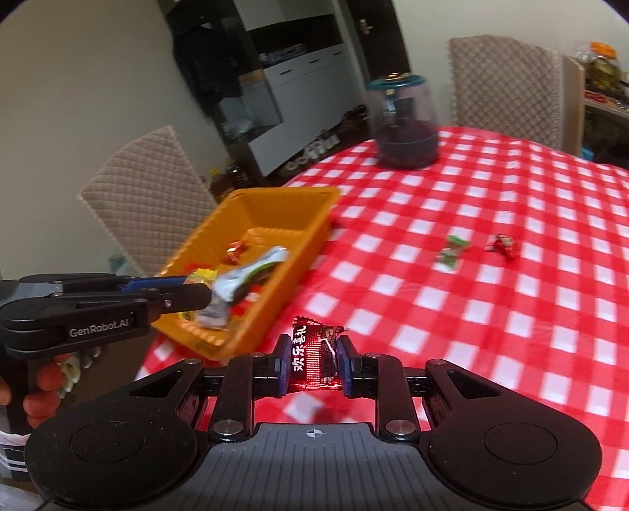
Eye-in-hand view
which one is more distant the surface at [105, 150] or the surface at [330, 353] surface at [105, 150]
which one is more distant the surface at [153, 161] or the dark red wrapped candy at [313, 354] surface at [153, 161]
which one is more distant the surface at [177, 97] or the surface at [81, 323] surface at [177, 97]
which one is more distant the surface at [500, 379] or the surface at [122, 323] surface at [500, 379]
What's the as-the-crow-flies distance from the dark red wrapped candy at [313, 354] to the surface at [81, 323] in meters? 0.11
